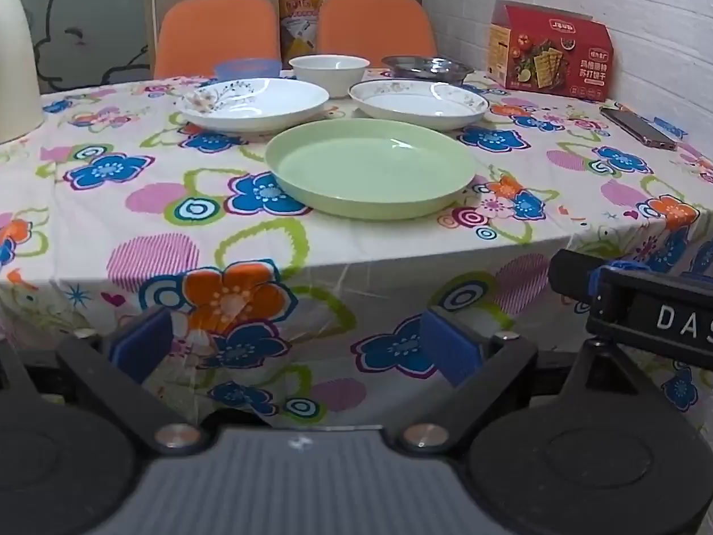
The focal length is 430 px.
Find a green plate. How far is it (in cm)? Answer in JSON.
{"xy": [371, 169], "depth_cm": 37.2}
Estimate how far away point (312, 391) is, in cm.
32.0
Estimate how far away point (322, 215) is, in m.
0.31
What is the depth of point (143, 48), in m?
1.56
